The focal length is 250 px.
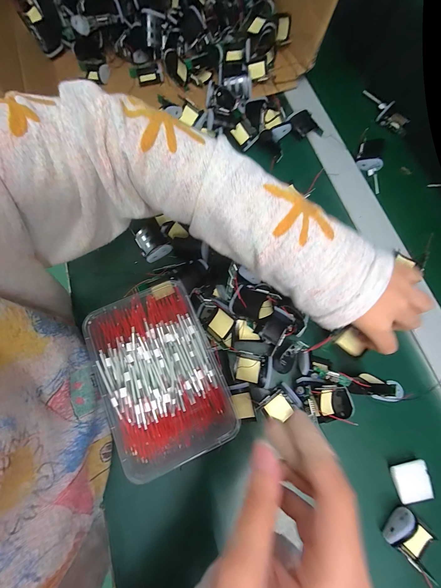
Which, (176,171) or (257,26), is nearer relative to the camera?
(176,171)

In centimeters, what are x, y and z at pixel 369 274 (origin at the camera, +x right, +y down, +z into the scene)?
(11.8, -1.6, 19.5)

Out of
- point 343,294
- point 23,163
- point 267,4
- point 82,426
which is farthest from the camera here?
point 267,4

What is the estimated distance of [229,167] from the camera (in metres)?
0.182

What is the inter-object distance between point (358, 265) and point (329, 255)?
1.03 inches

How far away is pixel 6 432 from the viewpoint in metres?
0.165

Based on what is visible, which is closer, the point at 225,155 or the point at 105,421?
the point at 225,155

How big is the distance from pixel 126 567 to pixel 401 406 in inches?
13.00

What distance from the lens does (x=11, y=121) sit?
151mm

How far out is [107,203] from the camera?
227 mm

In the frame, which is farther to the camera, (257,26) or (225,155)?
(257,26)

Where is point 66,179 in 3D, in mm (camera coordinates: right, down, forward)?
(-109, -81, 174)

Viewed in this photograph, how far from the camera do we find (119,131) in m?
0.169

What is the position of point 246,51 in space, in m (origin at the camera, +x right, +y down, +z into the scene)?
(0.040, -0.376, 0.382)

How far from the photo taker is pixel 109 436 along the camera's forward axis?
265 millimetres

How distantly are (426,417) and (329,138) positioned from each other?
402mm

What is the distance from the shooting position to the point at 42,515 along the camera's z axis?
0.180 metres

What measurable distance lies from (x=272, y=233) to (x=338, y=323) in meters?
0.099

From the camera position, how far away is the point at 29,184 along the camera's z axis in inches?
6.36

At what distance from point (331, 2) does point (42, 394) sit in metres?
0.583

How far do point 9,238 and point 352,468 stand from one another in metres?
0.399

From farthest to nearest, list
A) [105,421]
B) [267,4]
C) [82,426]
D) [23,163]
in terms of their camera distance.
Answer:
1. [267,4]
2. [105,421]
3. [82,426]
4. [23,163]

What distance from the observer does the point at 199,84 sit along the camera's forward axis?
410mm
